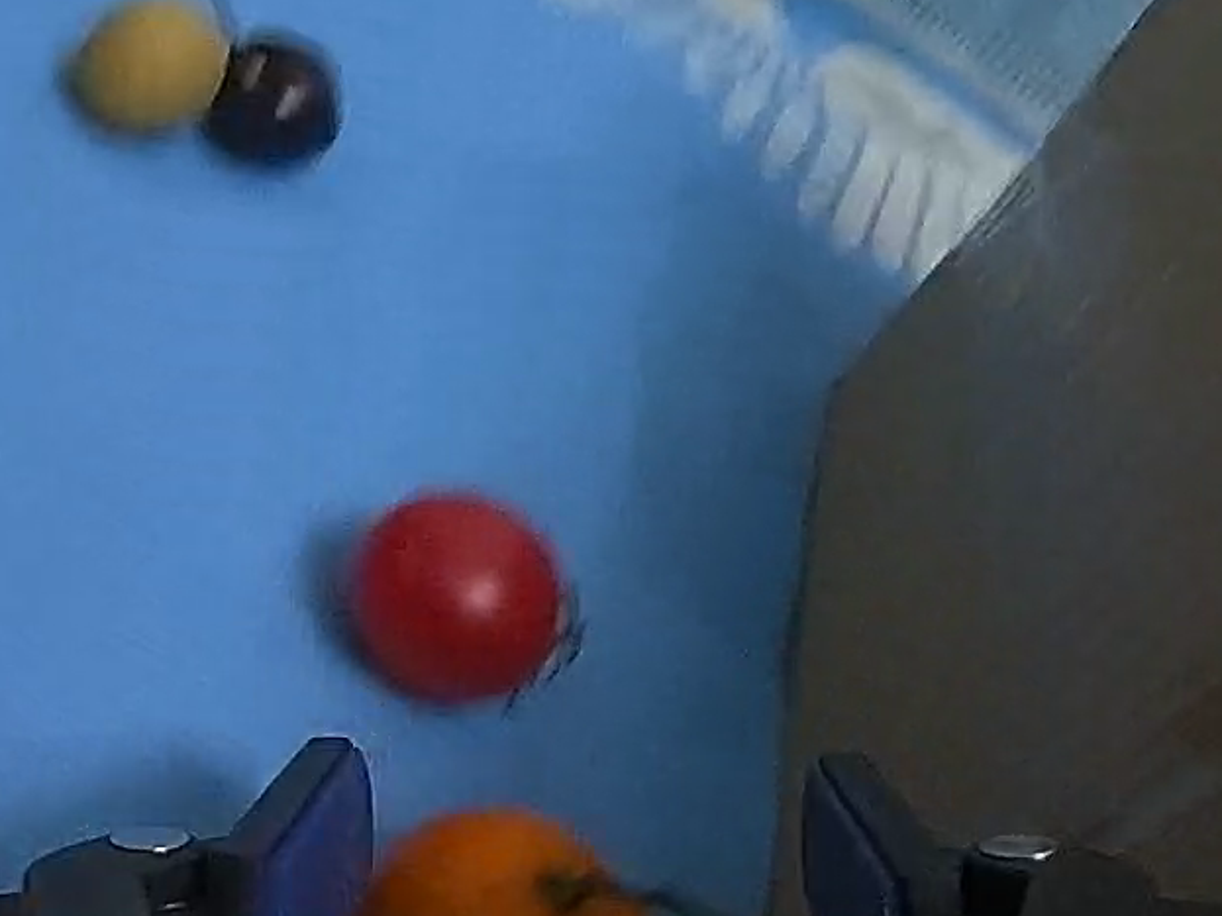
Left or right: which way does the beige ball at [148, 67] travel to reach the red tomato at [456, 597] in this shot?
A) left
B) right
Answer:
B) right
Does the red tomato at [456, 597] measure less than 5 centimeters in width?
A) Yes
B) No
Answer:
A) Yes
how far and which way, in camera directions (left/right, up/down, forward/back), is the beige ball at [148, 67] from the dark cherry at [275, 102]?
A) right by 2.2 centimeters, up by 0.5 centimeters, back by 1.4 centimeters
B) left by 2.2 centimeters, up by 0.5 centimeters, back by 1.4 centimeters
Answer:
B) left by 2.2 centimeters, up by 0.5 centimeters, back by 1.4 centimeters
